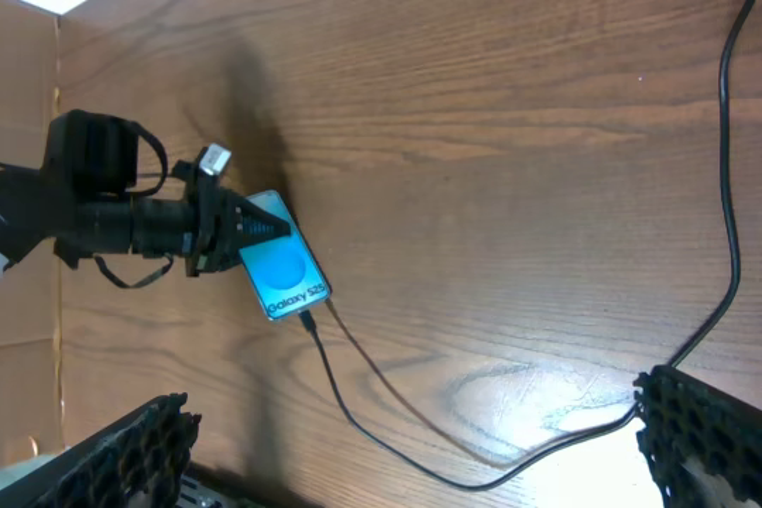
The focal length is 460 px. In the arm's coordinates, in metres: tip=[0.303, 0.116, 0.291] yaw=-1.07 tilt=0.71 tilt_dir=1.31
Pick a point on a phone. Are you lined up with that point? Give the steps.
Phone: at (289, 282)
Where the gripper would land, going straight down: (607, 313)
Error right in the picture: about -0.303 m
Error up in the picture: about 0.018 m
Picture right, in the arm's axes = (cos(yaw), sin(yaw)) = (cos(-1.07), sin(-1.07)) = (0.480, -0.877)
Picture up, in the arm's axes = (-sin(yaw), cos(yaw)) = (0.877, 0.480)
Move = error right * picture right + error up * picture up = -0.303 * (0.480, -0.877) + 0.018 * (0.877, 0.480) = (-0.130, 0.274) m
Target = tip + move = (0.303, 0.116) + (-0.130, 0.274) = (0.173, 0.390) m
Distance to move = sqrt((-0.130)^2 + 0.274^2) = 0.303 m
Lined up (within 0.02 m)? 0.303 >= 0.02, so no
